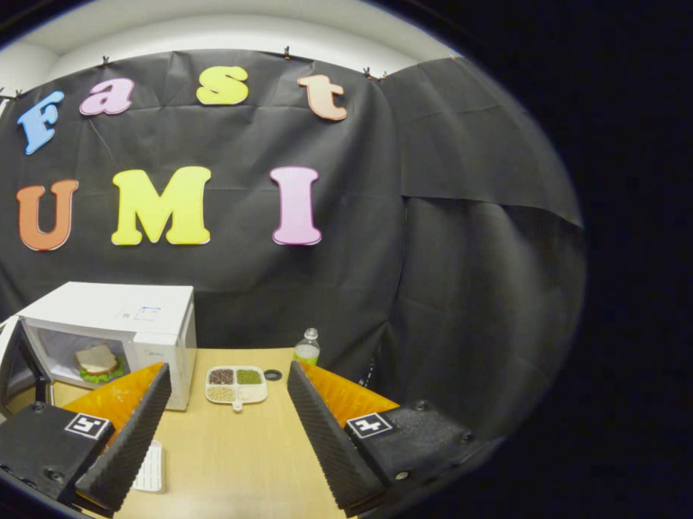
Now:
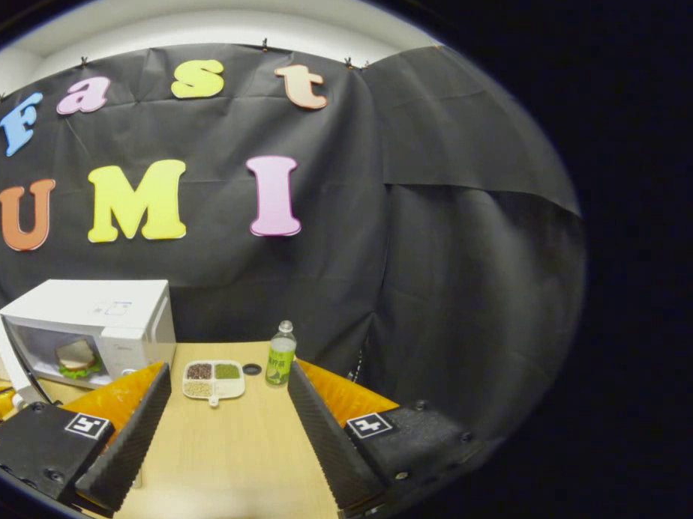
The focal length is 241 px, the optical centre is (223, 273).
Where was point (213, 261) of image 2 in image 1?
[236, 268]
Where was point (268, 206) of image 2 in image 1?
[290, 215]
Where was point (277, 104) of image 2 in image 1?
[300, 114]
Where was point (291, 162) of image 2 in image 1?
[313, 174]
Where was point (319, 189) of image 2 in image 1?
[339, 200]
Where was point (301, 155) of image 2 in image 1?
[323, 166]
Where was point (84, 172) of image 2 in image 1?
[108, 175]
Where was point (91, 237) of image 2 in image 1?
[115, 240]
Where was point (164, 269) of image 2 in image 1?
[187, 274]
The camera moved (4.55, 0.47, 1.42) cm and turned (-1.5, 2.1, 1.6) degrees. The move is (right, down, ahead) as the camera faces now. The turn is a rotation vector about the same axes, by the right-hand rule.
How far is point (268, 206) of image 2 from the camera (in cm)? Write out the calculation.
Same point in image 1: (290, 215)
Lens distortion: too large to triangulate
Depth ~ 74.6 cm
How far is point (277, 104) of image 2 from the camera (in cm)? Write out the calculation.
Same point in image 1: (300, 114)
Lens distortion: too large to triangulate
Depth ~ 65.1 cm
